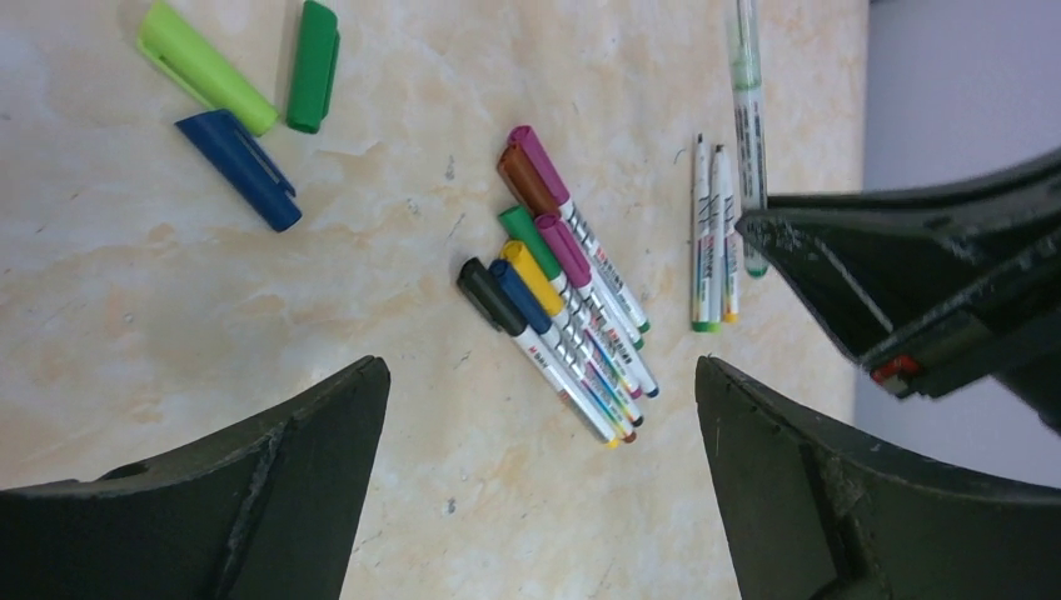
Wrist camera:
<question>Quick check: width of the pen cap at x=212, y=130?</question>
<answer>1.4 cm.</answer>
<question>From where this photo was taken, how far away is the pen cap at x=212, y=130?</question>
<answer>15.7 cm.</answer>
